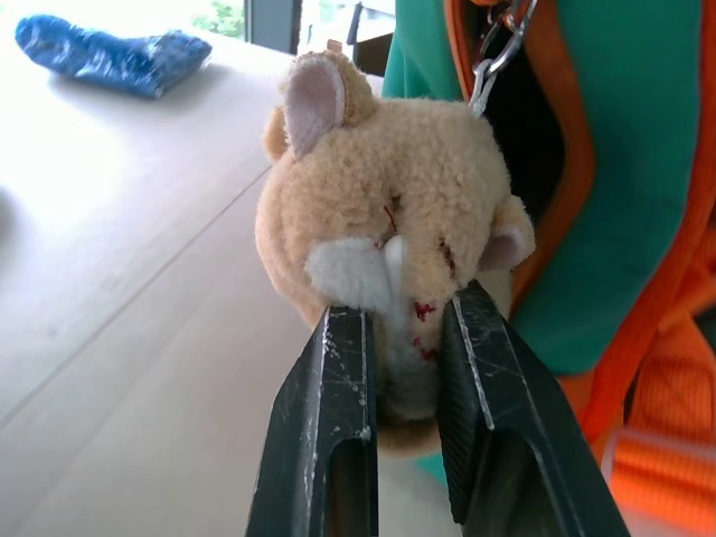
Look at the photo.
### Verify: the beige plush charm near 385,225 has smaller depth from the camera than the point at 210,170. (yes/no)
Yes.

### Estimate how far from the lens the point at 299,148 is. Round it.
8 centimeters.

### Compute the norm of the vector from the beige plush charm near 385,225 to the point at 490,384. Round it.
3 centimeters.

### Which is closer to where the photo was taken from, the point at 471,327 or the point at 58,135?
The point at 471,327.

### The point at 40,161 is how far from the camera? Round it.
34 centimeters.

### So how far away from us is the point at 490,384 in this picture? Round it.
6 centimeters.

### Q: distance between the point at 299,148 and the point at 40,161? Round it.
36 centimeters.

